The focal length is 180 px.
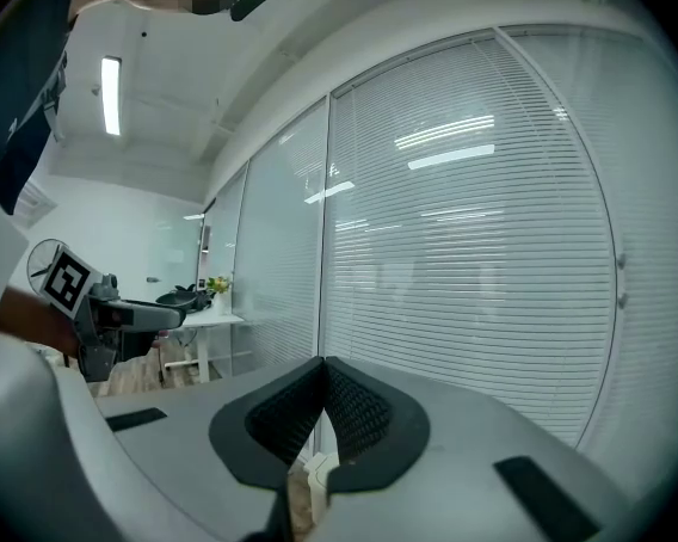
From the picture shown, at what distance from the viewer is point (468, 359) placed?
37.0 cm

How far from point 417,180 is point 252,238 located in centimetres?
99.9

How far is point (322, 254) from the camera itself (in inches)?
27.10

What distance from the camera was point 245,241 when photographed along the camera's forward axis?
1150mm

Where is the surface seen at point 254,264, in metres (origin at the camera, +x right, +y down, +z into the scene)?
(-0.515, -0.038, 1.040)

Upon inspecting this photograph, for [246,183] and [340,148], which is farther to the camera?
[246,183]

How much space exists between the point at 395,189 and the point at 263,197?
2.828 ft

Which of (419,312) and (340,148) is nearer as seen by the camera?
(419,312)

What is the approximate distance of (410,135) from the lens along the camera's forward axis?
47.7cm

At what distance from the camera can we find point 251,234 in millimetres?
1096

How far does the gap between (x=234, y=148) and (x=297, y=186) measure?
4.807ft

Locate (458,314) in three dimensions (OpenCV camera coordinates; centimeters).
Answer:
(29.6, 10.9, 39.6)

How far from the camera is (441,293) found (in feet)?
1.403

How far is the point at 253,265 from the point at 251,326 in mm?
387

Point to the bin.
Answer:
(318, 476)

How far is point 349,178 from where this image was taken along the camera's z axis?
24.66 inches

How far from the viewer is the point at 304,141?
32.03 inches

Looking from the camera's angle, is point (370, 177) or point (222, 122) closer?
point (370, 177)
